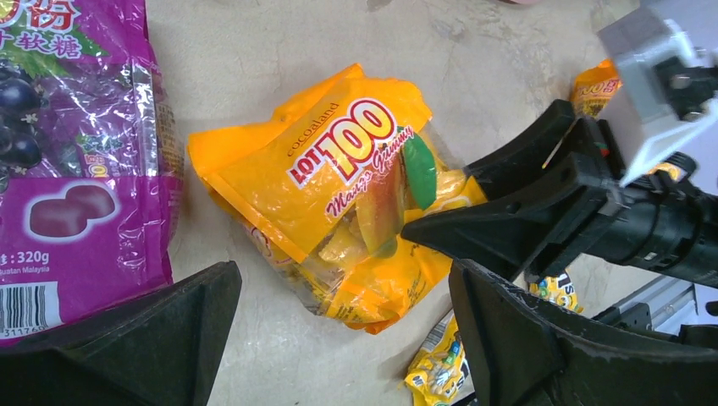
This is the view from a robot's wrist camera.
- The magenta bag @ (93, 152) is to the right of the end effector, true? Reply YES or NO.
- NO
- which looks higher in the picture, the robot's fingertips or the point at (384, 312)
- The robot's fingertips
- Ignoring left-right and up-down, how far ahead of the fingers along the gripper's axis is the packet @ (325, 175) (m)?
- 0.058 metres
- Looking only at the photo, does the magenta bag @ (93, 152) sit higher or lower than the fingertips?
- Higher
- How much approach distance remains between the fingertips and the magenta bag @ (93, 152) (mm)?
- 40 millimetres
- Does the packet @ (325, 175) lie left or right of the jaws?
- Left
